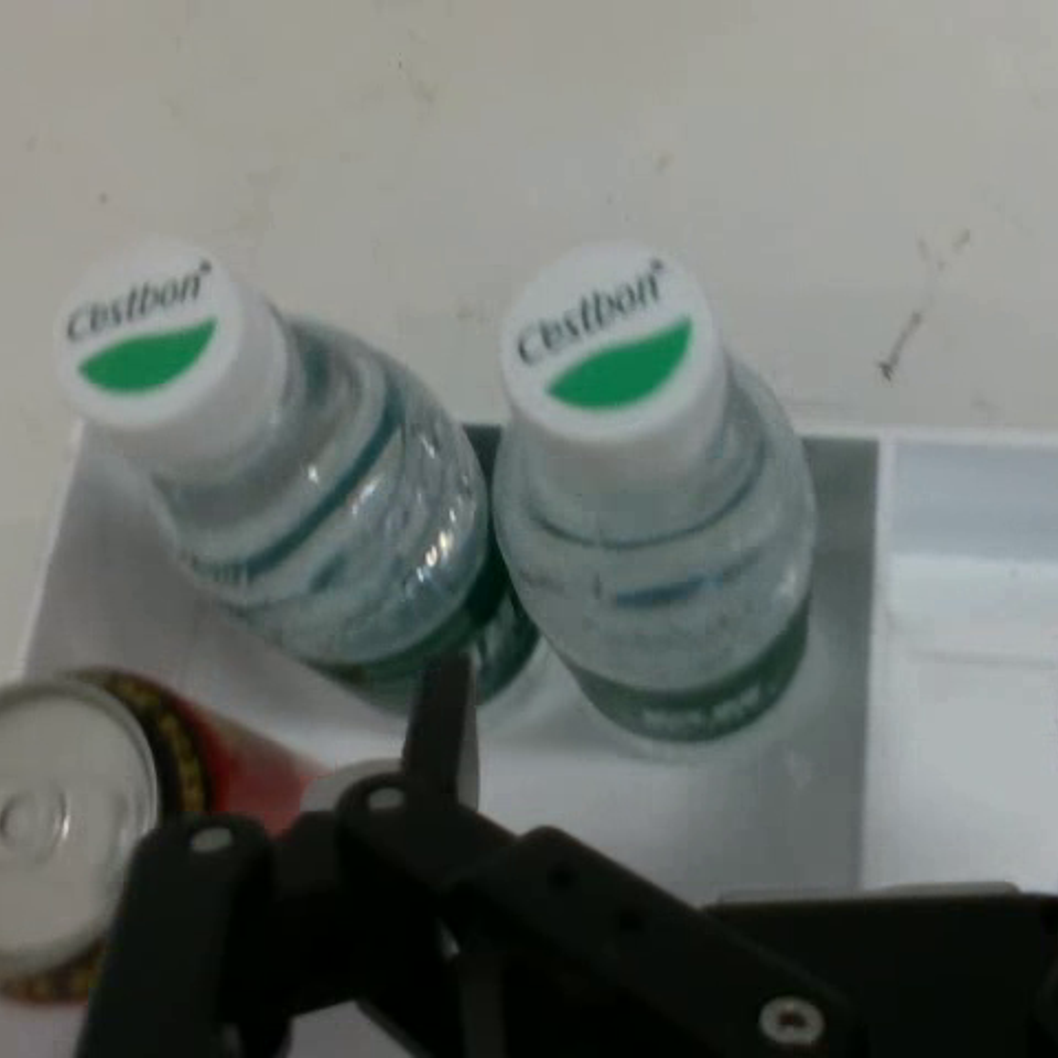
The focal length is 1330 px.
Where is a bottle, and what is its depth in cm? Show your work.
Position in the image: (318, 494)
Edges: (196, 579), (405, 370)
Apparent span = √((405 − 196)² + (579 − 370)²) = 296 px
True span ≈ 5.6 cm
Distance from the camera = focal length × true span / apparent span = 1330 × 5.6 / 296 = 25.2 cm
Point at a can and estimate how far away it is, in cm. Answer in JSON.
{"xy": [29, 799], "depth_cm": 25.6}
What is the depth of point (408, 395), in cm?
25.6
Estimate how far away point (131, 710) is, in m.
0.263
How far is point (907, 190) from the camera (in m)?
0.411
